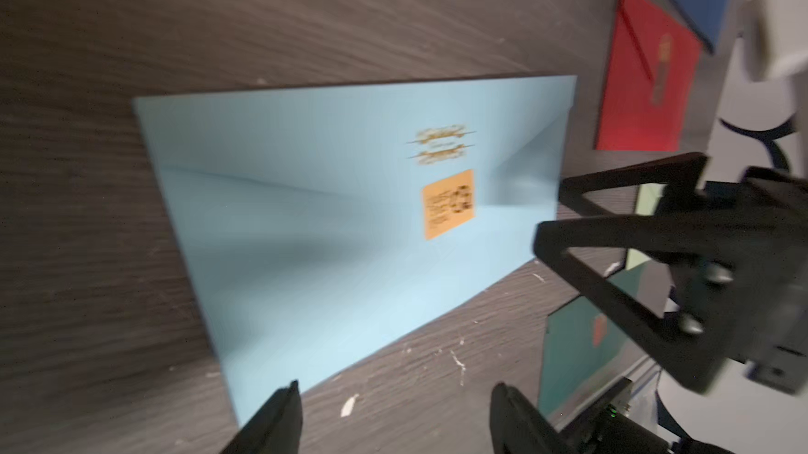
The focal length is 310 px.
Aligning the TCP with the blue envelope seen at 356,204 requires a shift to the left.
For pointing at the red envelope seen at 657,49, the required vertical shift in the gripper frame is up.
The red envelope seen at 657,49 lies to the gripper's right.
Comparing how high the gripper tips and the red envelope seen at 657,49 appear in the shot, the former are lower.
